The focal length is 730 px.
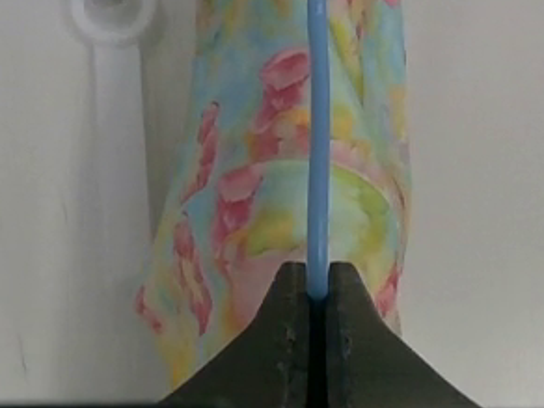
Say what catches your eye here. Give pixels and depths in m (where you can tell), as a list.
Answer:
- thin blue hanger (319, 92)
- skirt (267, 176): 0.235 m

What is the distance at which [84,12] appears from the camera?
0.48 meters

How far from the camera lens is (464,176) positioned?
0.47 meters

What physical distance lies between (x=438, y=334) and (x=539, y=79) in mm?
185

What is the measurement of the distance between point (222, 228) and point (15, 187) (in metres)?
0.28

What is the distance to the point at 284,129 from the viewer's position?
0.24m

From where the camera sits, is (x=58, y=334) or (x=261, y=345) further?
(x=58, y=334)

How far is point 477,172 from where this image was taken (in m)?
0.47

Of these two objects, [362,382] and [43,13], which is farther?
[43,13]

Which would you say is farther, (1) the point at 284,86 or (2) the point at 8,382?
(2) the point at 8,382

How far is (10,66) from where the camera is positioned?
0.49 m

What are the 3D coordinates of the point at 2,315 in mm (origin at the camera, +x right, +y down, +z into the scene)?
(-168, 70, 470)

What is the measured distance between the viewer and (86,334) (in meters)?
0.47

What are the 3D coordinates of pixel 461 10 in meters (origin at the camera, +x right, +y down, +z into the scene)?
(0.130, -0.134, 0.489)

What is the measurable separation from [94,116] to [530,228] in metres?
0.29

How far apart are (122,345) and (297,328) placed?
37.8 cm

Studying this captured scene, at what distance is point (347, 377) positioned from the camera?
86mm

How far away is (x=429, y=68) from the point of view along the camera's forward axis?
0.48 metres
